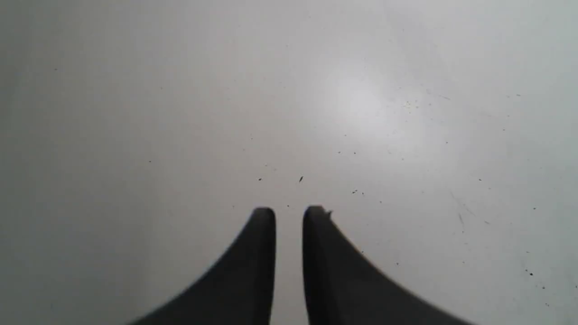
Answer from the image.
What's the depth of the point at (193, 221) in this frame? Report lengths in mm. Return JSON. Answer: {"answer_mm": 270}
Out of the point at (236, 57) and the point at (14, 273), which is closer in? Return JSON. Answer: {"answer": "point at (14, 273)"}
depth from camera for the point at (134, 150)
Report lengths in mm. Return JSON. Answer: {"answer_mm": 286}
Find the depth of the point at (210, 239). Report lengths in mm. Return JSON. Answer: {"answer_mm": 266}
